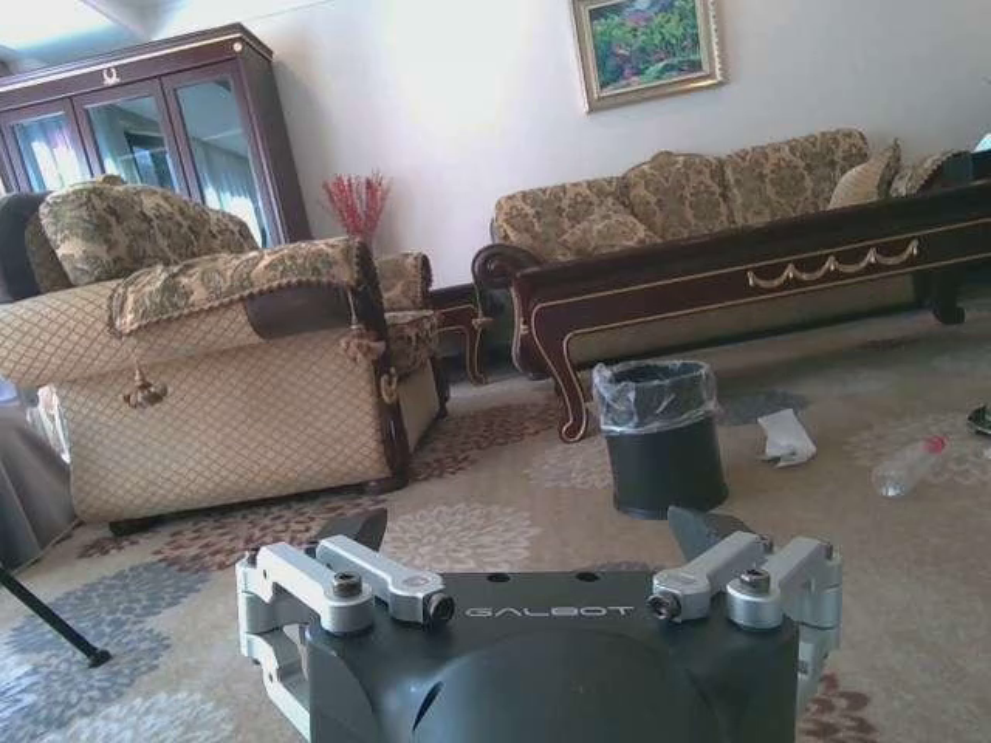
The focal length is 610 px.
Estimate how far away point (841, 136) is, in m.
3.19
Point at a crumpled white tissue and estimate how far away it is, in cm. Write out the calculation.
Position in the image: (785, 435)
Edge pixels: (781, 411), (792, 465)
Size in the image = sqrt((792 - 781)^2 + (465 - 411)^2) = 55 px
Actual size ≈ 11.8 cm
Depth = focal length * actual size / size in the image = 610 * 11.8 / 55 = 130.9 cm
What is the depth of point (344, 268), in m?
1.37
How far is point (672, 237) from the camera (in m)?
3.19
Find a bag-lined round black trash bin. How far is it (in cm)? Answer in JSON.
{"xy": [661, 435], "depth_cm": 109.6}
